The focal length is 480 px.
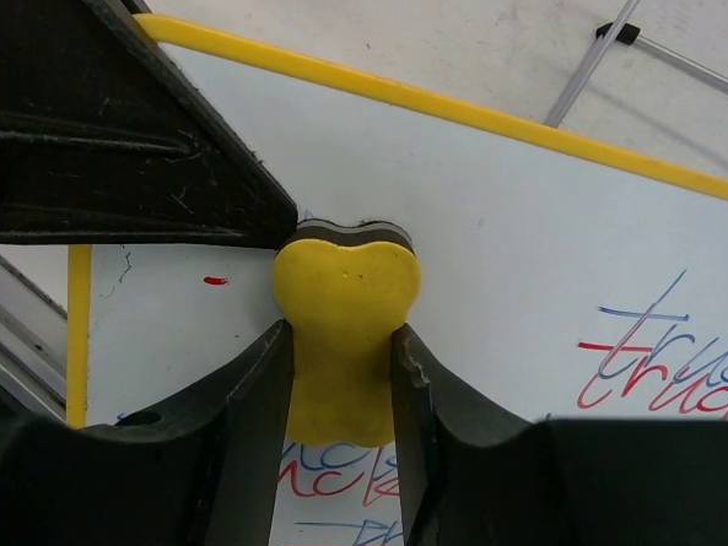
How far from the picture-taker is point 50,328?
1.069ft

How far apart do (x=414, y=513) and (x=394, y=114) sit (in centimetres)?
9.5

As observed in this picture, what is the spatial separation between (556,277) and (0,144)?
15.6 cm

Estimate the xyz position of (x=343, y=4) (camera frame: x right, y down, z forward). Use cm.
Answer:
(-1.5, -18.8, 33.6)

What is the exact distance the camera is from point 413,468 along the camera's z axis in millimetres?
88

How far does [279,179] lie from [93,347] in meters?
0.08

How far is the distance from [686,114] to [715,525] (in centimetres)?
34.9

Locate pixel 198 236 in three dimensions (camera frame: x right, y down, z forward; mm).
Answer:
(-43, -10, 125)

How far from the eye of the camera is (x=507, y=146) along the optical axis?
13.6 cm

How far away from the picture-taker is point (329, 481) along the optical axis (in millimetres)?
183

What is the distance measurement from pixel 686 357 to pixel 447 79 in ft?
0.73

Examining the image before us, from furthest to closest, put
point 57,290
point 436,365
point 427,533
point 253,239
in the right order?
point 57,290, point 253,239, point 436,365, point 427,533

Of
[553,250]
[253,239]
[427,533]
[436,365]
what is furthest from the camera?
[553,250]

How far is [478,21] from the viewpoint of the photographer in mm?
326

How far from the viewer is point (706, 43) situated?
31.1 cm

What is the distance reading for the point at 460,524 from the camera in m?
0.06

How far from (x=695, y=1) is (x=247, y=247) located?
1.165 ft

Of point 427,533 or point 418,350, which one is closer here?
point 427,533

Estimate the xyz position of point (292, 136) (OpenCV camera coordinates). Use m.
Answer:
(-0.019, -0.036, 0.127)

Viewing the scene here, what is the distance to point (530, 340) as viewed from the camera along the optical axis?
0.552 feet

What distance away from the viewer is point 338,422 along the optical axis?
0.15m

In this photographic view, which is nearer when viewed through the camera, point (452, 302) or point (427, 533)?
point (427, 533)
